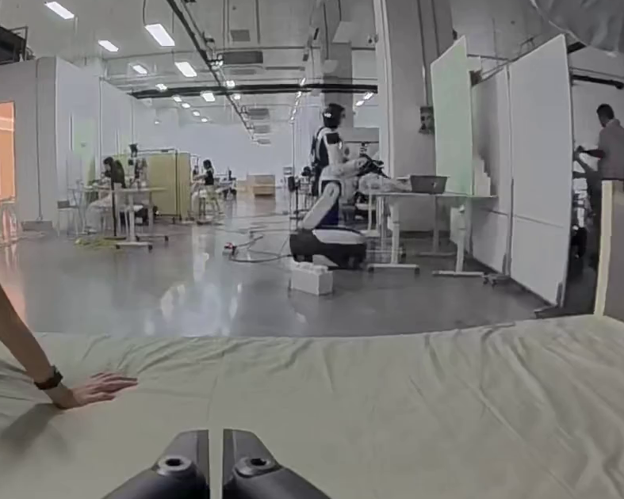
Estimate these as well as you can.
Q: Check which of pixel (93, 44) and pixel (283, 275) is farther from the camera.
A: pixel (93, 44)
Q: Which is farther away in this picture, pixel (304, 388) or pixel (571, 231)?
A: pixel (571, 231)
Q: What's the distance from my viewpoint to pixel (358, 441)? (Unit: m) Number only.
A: 0.64
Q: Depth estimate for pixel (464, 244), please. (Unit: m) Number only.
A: 4.50
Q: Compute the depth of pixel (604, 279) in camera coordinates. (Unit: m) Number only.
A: 1.19
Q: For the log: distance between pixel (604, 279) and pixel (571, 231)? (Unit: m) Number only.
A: 1.66
